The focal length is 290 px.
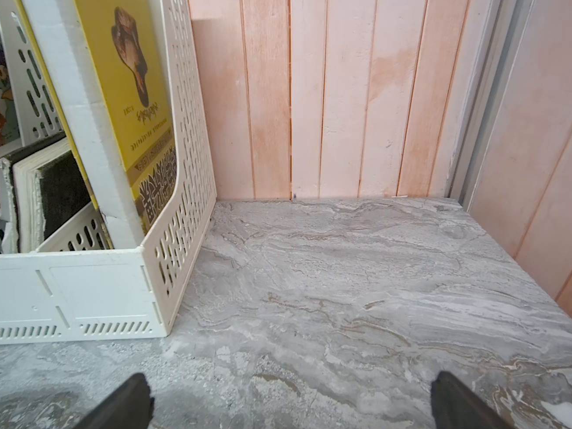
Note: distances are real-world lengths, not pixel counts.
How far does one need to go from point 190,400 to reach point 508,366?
0.846 ft

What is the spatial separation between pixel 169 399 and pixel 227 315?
3.28 inches

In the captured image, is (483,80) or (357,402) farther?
(483,80)

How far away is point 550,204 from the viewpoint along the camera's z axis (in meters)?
0.32

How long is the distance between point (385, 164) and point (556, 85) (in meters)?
0.22

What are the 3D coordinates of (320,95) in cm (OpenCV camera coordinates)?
(5.1, -16.5, 44.1)

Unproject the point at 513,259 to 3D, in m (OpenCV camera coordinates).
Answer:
(0.293, 0.054, 0.369)

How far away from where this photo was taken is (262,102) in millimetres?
455

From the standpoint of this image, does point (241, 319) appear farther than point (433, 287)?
No

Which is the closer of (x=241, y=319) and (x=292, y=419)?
(x=292, y=419)

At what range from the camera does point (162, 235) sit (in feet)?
0.87

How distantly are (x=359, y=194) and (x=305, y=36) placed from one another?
0.24m

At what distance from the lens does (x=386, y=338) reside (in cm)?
26.1

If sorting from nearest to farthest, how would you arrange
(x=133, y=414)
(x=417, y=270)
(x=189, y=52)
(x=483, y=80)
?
1. (x=133, y=414)
2. (x=417, y=270)
3. (x=189, y=52)
4. (x=483, y=80)

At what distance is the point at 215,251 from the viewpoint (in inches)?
14.91

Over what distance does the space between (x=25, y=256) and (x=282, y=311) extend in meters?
0.21

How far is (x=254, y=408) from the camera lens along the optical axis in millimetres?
216

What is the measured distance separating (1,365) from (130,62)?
0.908 feet

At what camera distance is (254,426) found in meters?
0.20

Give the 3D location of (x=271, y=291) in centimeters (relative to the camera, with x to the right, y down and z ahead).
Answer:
(-1.6, 7.8, 31.5)

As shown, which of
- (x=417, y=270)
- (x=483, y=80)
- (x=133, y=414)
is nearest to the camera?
(x=133, y=414)

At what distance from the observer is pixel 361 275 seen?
332 mm

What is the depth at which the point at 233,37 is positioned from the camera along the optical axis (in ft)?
1.38
